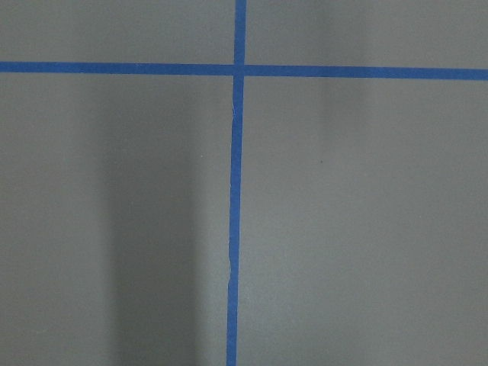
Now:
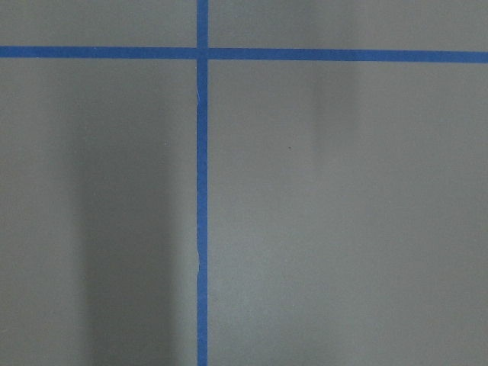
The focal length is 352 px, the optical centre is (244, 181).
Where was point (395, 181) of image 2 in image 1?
[423, 195]
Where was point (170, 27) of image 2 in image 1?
[208, 45]
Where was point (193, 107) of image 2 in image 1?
[228, 121]
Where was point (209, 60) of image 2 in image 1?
[245, 77]
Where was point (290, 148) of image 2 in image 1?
[321, 162]
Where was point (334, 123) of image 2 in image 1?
[364, 138]
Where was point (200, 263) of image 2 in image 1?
[232, 271]
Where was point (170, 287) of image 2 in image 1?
[202, 294]
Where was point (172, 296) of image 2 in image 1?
[204, 303]
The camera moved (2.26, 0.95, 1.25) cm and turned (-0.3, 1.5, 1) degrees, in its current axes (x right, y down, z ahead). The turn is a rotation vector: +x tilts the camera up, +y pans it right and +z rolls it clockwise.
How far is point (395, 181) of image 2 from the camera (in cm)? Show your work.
In image 1: (423, 195)
Lens distortion: small
Without the rotation = (423, 195) rotated by (0.3, -1.5, -1) degrees = (412, 190)
Disparity in x = 412 - 395 = 17 px
Pixels from centre = 412 - 244 = 168 px
Depth = (focal length * move right - pixels from centre * move ahead) / disparity = (352 * 2.26 - 168 * 1.25) / 17 = (795.52 - 210) / 17 = 585.52 / 17 = 34.4 cm
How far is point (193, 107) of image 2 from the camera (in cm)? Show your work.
In image 1: (228, 121)
Lens distortion: small
Without the rotation = (228, 121) rotated by (0.3, -1.5, -1) degrees = (218, 119)
Disparity in x = 218 - 193 = 25 px
Pixels from centre = 218 - 244 = -26 px
Depth = (focal length * move right - pixels from centre * move ahead) / disparity = (352 * 2.26 - (-26) * 1.25) / 25 = (795.52 - (-32.5)) / 25 = 828.02 / 25 = 33.1 cm
